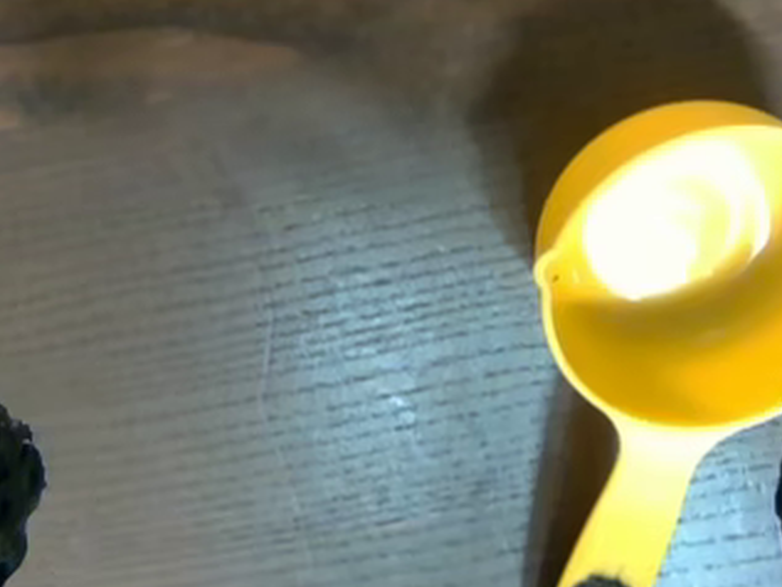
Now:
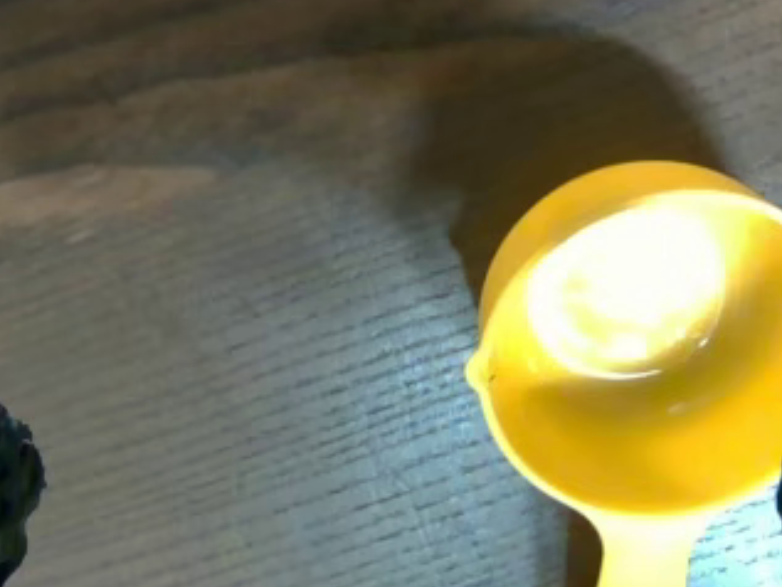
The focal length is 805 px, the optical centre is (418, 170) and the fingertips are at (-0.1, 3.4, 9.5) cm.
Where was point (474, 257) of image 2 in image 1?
[538, 171]
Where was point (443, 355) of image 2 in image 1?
[486, 262]
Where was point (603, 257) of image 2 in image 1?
[668, 183]
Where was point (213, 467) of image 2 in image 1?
[249, 340]
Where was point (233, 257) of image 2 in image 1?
[303, 141]
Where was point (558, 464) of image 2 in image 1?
[595, 372]
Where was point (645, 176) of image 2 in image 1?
[722, 113]
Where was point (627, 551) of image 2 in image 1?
[642, 458]
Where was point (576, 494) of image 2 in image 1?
[607, 400]
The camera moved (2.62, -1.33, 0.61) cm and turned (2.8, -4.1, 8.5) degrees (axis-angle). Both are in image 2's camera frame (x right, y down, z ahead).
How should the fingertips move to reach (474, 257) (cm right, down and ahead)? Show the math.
Match in image 1: (538, 171)
Lens distortion: small
Without the rotation = (538, 171) rotated by (-2.8, 4.1, -8.5) degrees = (599, 188)
Shift in x = 599 - 474 = 125 px
Pixels from centre = 599 - 418 = 181 px
Depth = (focal length * move right - pixels from centre * move ahead) / shift = (805 * 2.62 - 181 * 0.61) / 125 = (2109.1 - 110.41) / 125 = 1998.69 / 125 = 16.0 cm
Right of the camera = (x - centre x) * depth / focal length = (474 - 418) * 16.0 / 805 = 1.1 cm
Down from the camera = (y - centre y) * depth / focal length = (257 - 170) * 16.0 / 805 = 1.7 cm
Offset = (right, down, depth) - fingertips = (1.1, 1.7, 16.0) - (-0.1, 3.4, 9.5) = (1.2, -1.7, 6.5) cm
If I closed now, would that point be between the fingertips? no
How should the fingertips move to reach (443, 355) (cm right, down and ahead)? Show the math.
Match in image 1: (486, 262)
Lens distortion: small
Without the rotation = (486, 262) rotated by (-2.8, 4.1, -8.5) degrees = (561, 287)
Shift in x = 561 - 443 = 118 px
Pixels from centre = 561 - 418 = 143 px
Depth = (focal length * move right - pixels from centre * move ahead) / shift = (805 * 2.62 - 143 * 0.61) / 118 = (2109.1 - 87.23) / 118 = 2021.87 / 118 = 17.1 cm
Right of the camera = (x - centre x) * depth / focal length = (443 - 418) * 17.1 / 805 = 0.5 cm
Down from the camera = (y - centre y) * depth / focal length = (355 - 170) * 17.1 / 805 = 3.9 cm
Offset = (right, down, depth) - fingertips = (0.5, 3.9, 17.1) - (-0.1, 3.4, 9.5) = (0.6, 0.5, 7.6) cm
If I closed now, would that point be between the fingertips? no
